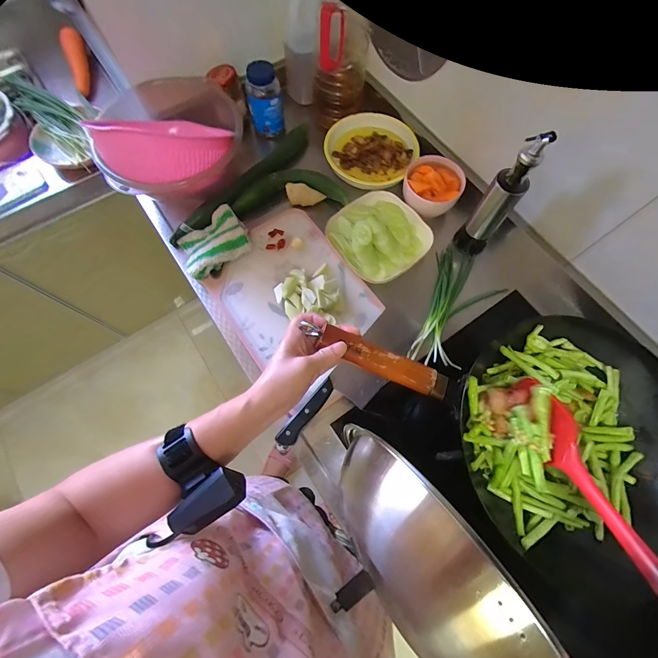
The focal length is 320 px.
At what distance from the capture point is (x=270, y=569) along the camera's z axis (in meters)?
0.371

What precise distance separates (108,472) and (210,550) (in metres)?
0.118

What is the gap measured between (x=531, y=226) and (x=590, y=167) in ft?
0.402

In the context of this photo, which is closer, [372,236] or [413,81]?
[372,236]

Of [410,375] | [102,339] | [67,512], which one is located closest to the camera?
[67,512]

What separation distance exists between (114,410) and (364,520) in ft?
5.501

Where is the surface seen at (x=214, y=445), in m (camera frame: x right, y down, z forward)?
(-0.110, 0.112, 0.311)

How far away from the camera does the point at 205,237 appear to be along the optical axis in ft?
2.069

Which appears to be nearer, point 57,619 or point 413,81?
point 57,619

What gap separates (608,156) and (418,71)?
0.379 m

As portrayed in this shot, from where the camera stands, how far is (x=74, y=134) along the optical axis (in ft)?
2.157

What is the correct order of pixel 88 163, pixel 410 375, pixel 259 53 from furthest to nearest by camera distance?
pixel 259 53 > pixel 88 163 > pixel 410 375

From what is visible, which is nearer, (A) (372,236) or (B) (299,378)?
(B) (299,378)

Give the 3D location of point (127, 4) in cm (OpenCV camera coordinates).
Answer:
(-34.4, -55.4, 55.1)

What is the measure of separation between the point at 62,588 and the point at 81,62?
1.057 metres

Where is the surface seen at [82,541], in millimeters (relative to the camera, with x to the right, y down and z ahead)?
(-198, 171, 260)

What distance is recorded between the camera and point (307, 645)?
0.974ft

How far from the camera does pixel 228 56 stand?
28.84 inches

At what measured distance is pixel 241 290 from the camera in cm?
60.2

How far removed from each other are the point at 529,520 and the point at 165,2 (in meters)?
1.022

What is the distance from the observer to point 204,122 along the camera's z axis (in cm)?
71.8

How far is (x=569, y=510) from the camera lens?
39.0 centimetres

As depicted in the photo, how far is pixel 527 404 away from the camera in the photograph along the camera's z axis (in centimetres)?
38.5
